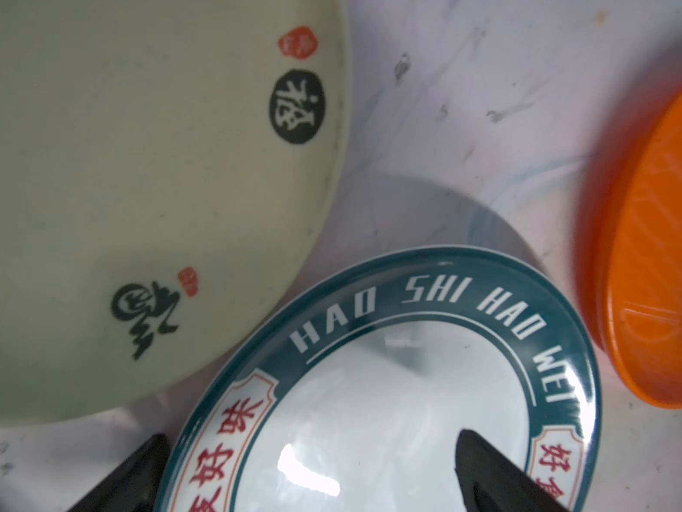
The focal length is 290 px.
Q1. If you faced the camera, which of your ears, right or left, would be nearer to the orange plate at <658, 199>?
A1. left

Q2. Which half of the frame is the better place to drop a tool that must not touch the part of the cream plate at <128, 131>, left or right?
A2. right

Q3. Panning which way, left or right, would bring the cream plate at <128, 131> through the centre of the view before it exits?
A3. left

